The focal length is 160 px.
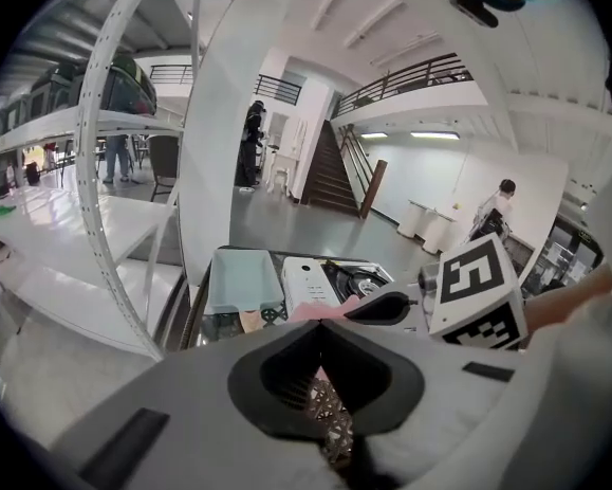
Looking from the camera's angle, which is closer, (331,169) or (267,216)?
(267,216)

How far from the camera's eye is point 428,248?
8.313 ft

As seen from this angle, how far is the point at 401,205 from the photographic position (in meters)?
3.35

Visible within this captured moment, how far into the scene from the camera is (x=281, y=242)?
65.12 inches

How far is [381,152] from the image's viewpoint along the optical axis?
3.85 meters

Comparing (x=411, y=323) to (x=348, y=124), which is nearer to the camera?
(x=411, y=323)

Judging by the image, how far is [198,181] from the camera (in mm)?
608

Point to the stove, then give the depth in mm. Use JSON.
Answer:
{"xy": [334, 282], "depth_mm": 381}

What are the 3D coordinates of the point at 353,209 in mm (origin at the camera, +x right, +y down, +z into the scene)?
(1016, -773, 3259)

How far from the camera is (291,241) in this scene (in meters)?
1.71

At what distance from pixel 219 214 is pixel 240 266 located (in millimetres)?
455

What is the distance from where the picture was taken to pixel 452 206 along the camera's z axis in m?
2.27

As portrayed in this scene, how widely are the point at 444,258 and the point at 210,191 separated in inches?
32.68

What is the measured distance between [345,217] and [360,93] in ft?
13.40

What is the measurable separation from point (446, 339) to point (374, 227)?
311.0cm

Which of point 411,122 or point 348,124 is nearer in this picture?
point 411,122

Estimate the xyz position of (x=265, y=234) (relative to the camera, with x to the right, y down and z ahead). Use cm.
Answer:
(-43.9, -11.4, 171.8)

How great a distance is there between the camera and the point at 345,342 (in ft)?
0.24
